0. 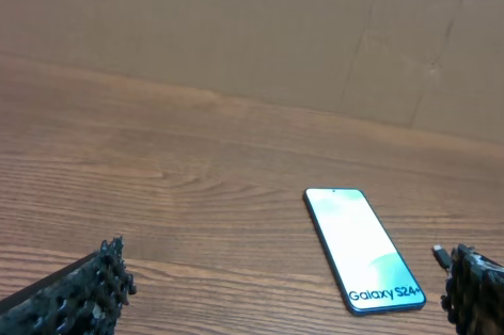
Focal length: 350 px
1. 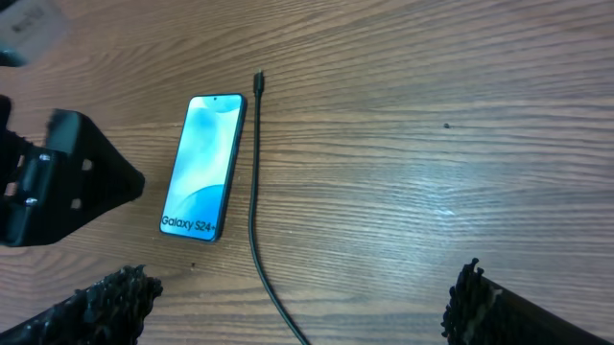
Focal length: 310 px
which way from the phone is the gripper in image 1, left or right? right
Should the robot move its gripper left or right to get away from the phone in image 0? left
